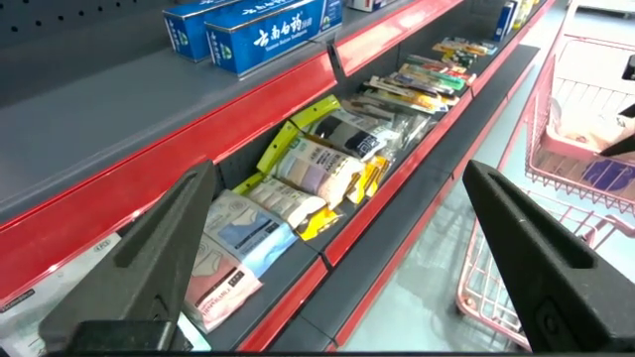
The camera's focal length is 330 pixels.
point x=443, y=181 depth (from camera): 1.327 meters
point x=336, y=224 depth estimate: 0.734 meters
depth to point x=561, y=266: 0.080 meters
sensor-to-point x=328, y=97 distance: 0.903 meters
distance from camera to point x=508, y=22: 1.325 meters
